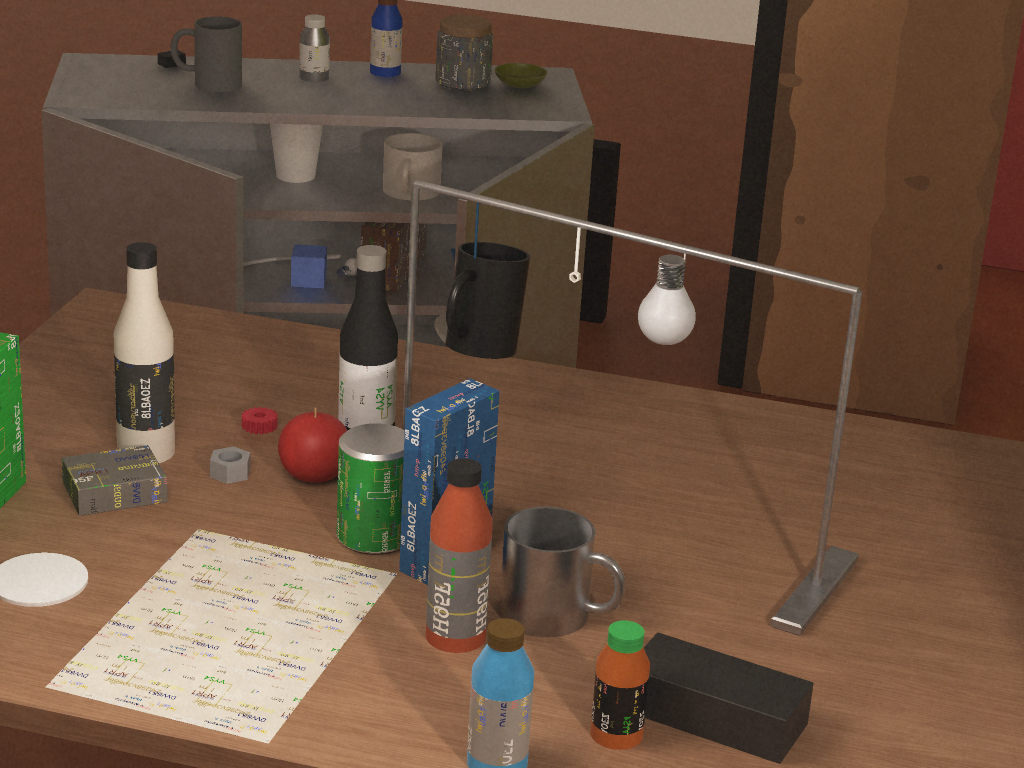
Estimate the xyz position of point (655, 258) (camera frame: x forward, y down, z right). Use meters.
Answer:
(4.635, -0.281, 0.321)

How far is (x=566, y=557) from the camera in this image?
1869 millimetres

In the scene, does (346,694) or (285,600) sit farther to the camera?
(285,600)

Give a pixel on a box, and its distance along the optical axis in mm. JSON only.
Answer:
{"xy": [725, 698], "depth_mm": 1751}

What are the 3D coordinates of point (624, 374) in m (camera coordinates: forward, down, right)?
(4.083, -0.019, 0.222)

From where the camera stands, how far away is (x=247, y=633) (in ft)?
6.167

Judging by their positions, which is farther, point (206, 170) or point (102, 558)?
point (206, 170)

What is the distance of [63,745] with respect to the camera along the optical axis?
2895 millimetres

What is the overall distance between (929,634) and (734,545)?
0.738 feet

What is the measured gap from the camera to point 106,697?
1.778 metres

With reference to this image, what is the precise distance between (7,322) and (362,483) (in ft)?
7.658

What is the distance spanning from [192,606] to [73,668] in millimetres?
141

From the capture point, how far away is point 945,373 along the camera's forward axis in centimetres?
391.7

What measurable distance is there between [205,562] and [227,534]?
0.057 metres

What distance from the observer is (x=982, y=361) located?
13.894 ft

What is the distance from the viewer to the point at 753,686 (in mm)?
1770

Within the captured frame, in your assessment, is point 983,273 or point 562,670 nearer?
point 562,670

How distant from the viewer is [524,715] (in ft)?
5.531
